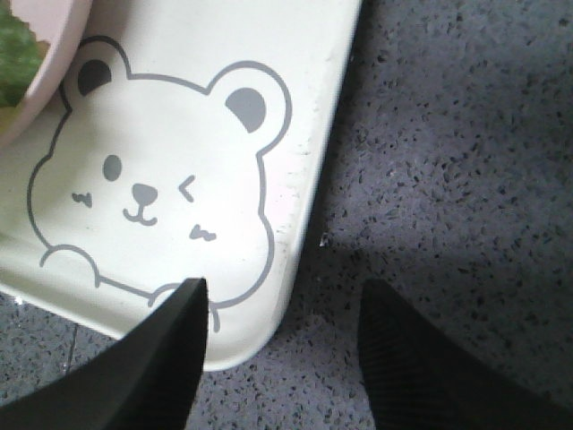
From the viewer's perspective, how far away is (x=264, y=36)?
16.2 cm

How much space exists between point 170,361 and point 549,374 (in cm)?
11.9

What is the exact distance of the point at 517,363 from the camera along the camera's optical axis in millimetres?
141

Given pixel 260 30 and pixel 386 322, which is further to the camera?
pixel 260 30

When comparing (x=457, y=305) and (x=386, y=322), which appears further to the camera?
(x=457, y=305)

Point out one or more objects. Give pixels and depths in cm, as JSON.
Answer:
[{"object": "bear drawing", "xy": [153, 179], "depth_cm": 17.5}]

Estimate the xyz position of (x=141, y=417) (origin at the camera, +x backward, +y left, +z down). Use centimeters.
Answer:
(-6.8, 2.2, 3.3)

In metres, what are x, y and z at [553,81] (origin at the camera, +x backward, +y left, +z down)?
(-0.139, -0.084, -0.037)

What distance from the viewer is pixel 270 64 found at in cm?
16.2

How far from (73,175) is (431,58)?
14.6 cm

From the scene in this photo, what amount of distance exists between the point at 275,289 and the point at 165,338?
7.7cm

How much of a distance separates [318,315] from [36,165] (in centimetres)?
13.4

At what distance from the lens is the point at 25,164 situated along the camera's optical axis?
192 mm

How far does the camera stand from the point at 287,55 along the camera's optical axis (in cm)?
16.0

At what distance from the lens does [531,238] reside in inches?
5.53

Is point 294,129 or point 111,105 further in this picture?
point 111,105

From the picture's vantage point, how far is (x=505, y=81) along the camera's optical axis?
143 millimetres

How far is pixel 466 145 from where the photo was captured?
5.75 inches
